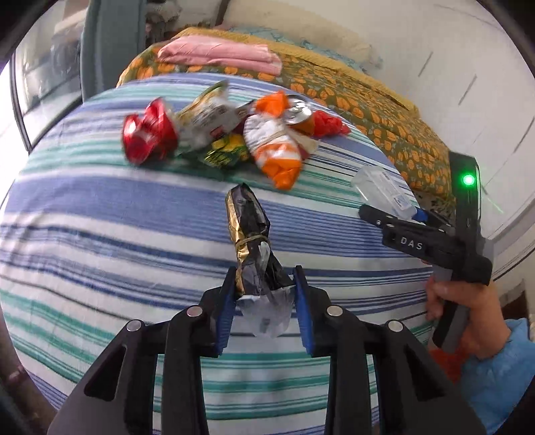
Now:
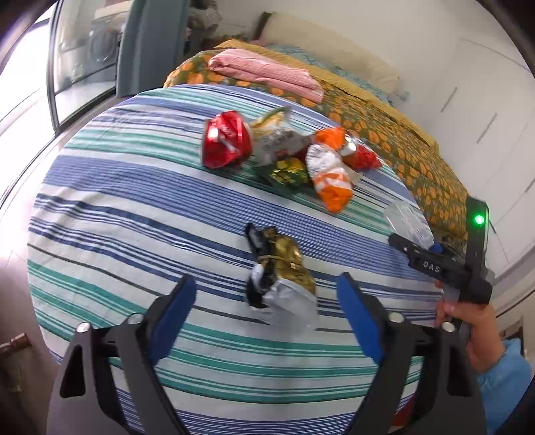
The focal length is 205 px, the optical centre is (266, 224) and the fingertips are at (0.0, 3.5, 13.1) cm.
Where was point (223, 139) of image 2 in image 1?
[140, 130]
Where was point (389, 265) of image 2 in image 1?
[361, 244]
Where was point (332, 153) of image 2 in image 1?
[272, 121]
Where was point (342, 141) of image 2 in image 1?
[285, 106]
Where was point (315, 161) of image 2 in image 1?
[253, 133]
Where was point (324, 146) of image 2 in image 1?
[263, 115]
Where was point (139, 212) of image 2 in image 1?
[72, 225]
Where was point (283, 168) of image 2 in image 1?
[218, 148]
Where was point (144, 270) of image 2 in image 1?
[77, 283]
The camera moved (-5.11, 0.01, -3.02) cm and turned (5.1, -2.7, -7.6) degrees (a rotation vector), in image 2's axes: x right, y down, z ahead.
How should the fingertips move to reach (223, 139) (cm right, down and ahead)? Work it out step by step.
In image 1: (140, 130)
Lens distortion: too large to triangulate
Depth ≈ 18.2 cm
Right of the camera ≈ -4.1 cm
Down from the camera ≈ -8.1 cm
Offset = (right, down, depth) − fingertips = (-4.1, -8.1, 18.2) − (0.0, 3.5, 13.1) = (-4.1, -11.6, 5.1) cm
Between the fingers? no
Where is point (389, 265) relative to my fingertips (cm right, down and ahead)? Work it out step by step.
In image 1: (361, 244)
Lens distortion: too large to triangulate
Depth ≈ 22.4 cm
Right of the camera ≈ 15.7 cm
Down from the camera ≈ 5.3 cm
Offset = (right, down, depth) − fingertips = (15.7, 5.3, 22.4) − (0.0, 3.5, 13.1) = (15.7, 1.8, 9.3) cm
Between the fingers? no
